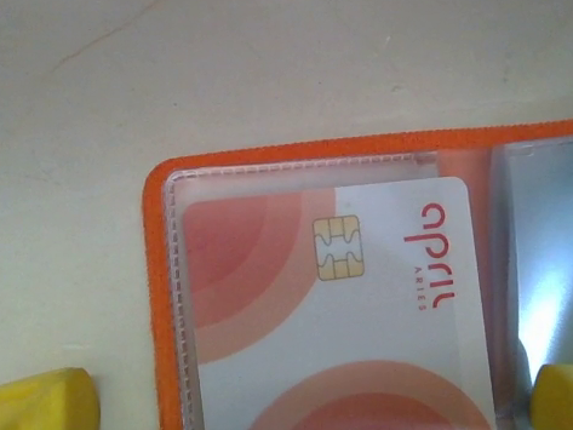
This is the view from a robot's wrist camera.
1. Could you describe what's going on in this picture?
An orange-edged holder with clear plastic pockets lies open on a pale, slightly marked surface. A white card with reddish circular designs sits in one of the pockets. Yellow gripper tips poke in at the lower left and lower right edges.
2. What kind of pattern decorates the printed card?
It has concentric circular bands in shades of red and pink.
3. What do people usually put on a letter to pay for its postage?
A stamp
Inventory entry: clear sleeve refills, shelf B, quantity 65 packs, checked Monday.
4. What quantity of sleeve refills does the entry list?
65 packs
5. Check: the credit card at (328, 311) nearer than 6 centimetres to camera? (Y/N)
N
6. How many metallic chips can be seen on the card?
There is one chip on the card.
